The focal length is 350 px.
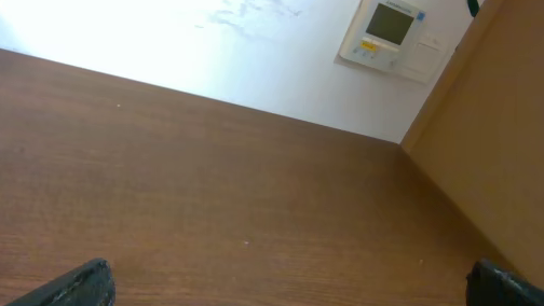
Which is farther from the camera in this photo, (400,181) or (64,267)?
(400,181)

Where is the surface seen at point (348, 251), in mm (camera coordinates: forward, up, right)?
(403, -114, 89)

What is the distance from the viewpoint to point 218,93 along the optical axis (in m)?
0.629

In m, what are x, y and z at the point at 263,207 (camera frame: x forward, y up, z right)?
(0.416, -0.064, -0.009)

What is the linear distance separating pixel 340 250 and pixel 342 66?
1.239 ft

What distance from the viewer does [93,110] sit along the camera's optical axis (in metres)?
0.463

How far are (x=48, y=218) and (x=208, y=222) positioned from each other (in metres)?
0.139

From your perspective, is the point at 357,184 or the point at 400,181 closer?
the point at 357,184

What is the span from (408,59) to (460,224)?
324 mm

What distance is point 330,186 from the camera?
0.516 meters

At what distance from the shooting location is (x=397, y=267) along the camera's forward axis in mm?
410

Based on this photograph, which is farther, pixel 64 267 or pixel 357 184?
pixel 357 184

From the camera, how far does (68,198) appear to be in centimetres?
32.5

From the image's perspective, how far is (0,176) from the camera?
32.0cm

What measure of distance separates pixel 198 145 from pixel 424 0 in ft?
1.577

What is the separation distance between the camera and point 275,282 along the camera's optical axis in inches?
12.86

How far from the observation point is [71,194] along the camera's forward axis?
1.083ft

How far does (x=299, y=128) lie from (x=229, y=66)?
0.560 feet

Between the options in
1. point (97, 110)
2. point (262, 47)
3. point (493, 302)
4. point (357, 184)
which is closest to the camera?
point (493, 302)

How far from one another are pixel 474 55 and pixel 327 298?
57.0 cm

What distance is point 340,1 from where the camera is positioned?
0.585 metres

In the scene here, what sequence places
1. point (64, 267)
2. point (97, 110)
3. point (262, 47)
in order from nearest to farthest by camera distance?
point (64, 267) < point (97, 110) < point (262, 47)

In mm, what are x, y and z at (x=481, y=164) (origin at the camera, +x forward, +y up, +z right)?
(589, -20, 364)
